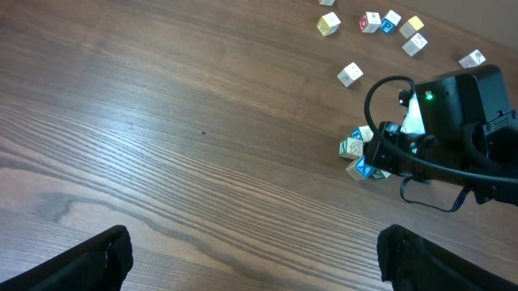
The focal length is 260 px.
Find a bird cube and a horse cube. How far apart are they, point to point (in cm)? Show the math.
Bird cube: at (329, 23), depth ≈ 52.2 cm
Horse cube: at (369, 21), depth ≈ 54.2 cm
Gap in the image plane ≈ 8.9 cm
Depth gap = 54.2 − 52.2 = 2.0 cm
Straight-line distance = √(gap in the image plane² + depth gap²) = √(8.9² + 2.0²) = 9.1 cm
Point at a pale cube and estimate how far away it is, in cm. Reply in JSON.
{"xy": [416, 44], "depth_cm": 55.1}
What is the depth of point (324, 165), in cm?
46.8
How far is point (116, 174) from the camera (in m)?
0.401
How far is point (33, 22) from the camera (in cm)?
44.2
